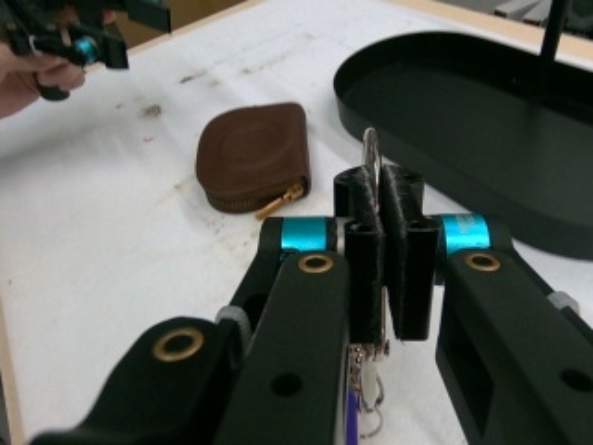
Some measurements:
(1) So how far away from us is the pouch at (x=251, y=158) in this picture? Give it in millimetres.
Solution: 298mm
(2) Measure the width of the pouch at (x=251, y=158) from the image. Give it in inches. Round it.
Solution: 3in
